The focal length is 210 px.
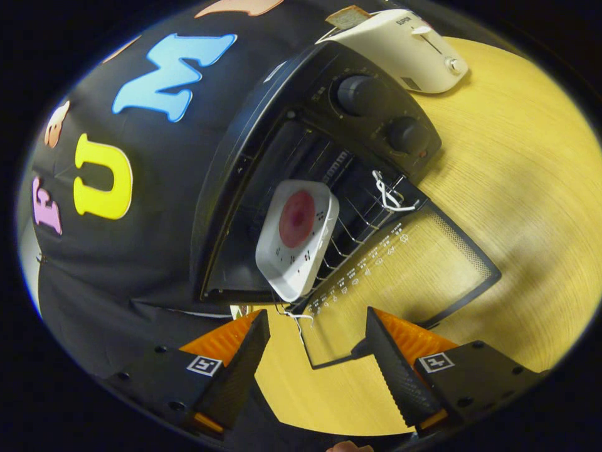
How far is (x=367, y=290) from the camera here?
0.233 meters

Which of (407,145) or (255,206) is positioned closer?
(407,145)

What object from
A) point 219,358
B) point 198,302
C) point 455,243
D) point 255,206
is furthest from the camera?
point 255,206

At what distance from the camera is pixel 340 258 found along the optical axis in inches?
9.22

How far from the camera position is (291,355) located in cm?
31.7

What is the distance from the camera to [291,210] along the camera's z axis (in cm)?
27.3

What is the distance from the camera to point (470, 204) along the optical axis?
0.506ft

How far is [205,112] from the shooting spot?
0.440 m

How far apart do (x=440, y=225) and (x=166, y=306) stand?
102.5cm

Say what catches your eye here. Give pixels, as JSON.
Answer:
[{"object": "white pop-up toaster", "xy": [409, 51]}, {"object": "black toaster oven", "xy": [288, 169]}]

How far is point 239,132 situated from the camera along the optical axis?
0.135m

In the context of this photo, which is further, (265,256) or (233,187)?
(265,256)

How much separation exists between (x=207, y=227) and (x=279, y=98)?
122mm

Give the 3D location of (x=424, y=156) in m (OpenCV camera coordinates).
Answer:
(0.125, -0.085, 0.173)

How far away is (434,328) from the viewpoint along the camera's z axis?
151 millimetres

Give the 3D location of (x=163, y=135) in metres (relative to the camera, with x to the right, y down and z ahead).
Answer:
(-0.403, -0.301, 0.434)

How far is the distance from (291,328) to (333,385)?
15.0 cm

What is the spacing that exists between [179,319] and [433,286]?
0.947 m
